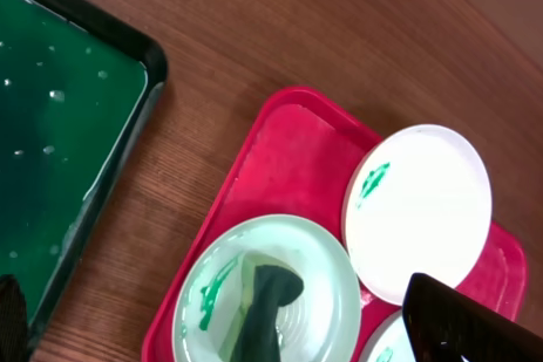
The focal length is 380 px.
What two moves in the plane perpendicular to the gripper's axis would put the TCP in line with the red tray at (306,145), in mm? right: 87 millimetres / down: 77 millimetres
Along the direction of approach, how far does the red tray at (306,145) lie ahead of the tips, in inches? 10.5 inches
